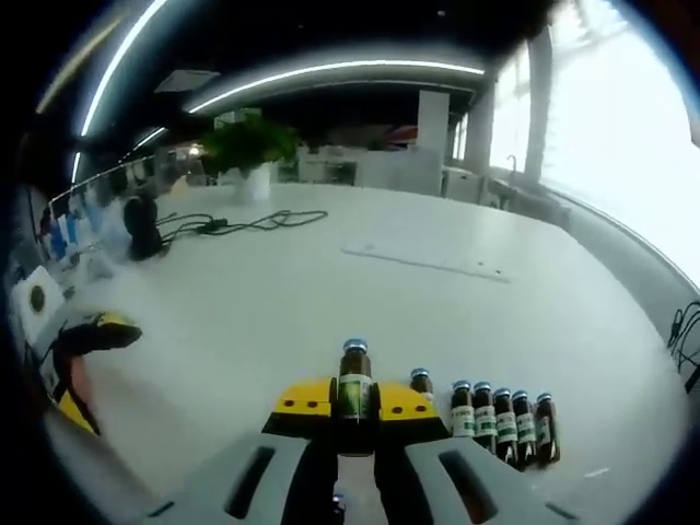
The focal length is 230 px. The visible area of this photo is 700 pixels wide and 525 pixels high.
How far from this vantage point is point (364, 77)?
3371mm

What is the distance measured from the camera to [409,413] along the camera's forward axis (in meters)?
0.070

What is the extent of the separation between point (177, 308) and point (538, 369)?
440 mm

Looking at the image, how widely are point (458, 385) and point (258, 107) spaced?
626.2cm

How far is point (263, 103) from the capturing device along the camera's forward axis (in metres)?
4.056

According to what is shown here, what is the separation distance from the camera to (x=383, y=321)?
247 mm

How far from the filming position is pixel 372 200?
0.723m

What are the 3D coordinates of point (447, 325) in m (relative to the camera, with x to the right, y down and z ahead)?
(0.097, 0.062, 0.242)

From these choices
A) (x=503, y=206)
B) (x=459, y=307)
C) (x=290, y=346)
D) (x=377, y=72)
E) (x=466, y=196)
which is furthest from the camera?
(x=377, y=72)

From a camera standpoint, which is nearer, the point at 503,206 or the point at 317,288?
the point at 317,288

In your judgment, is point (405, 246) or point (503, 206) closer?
point (405, 246)

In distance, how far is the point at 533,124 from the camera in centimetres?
147.7

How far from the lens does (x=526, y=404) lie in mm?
128

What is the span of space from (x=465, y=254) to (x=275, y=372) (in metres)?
0.370

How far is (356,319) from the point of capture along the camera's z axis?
0.815 ft

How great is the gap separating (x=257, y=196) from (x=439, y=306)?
0.707m

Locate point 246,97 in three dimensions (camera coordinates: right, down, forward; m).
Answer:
(-2.600, -3.904, 3.693)

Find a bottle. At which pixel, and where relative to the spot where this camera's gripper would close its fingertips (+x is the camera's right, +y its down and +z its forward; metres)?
(353, 383), offset (-0.015, -0.001, -0.026)
